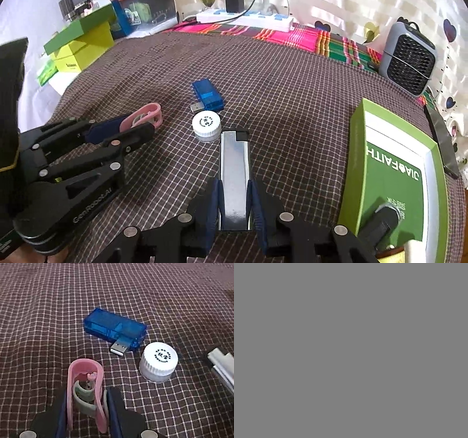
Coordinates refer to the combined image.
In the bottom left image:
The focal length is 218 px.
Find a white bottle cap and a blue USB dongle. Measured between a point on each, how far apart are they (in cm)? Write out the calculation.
White bottle cap: pixel (157, 361), depth ~ 14.5 cm
Blue USB dongle: pixel (114, 330), depth ~ 17.8 cm
Offset across the image ~ 3.5 cm
Depth offset = 17.8 - 14.5 = 3.3 cm
Distance = sqrt(offset across the image**2 + depth offset**2) = sqrt(3.5**2 + 3.3**2) = 4.8 cm
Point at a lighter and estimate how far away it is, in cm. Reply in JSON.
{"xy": [229, 370], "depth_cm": 12.0}
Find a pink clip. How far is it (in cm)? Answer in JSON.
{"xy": [86, 381], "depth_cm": 12.9}
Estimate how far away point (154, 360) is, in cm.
14.6
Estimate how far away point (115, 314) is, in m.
0.191
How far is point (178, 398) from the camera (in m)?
0.144
